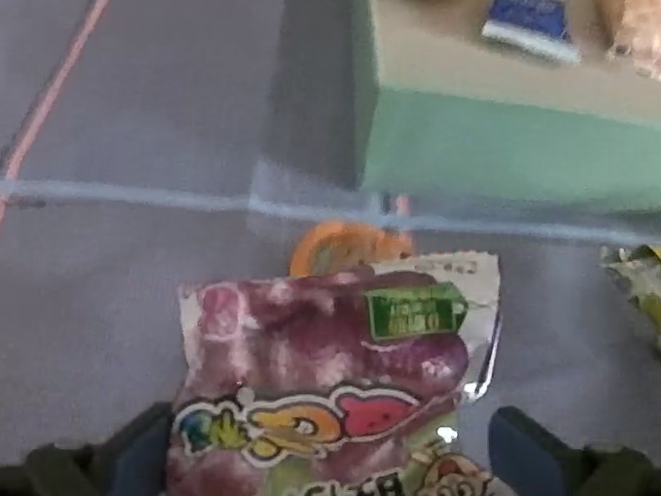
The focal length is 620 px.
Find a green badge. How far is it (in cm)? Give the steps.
Location: (435, 309)
Opposite edges: (368, 316), (467, 304)
Span in the image = sqrt((467 - 368)^2 + (316 - 304)^2) = 100 px
Real span: about 2.4 cm
Depth = focal length * real span / span in the image = 620 * 2.4 / 100 = 14.9 cm
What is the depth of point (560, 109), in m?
0.209
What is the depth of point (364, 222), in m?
0.240
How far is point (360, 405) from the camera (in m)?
0.139
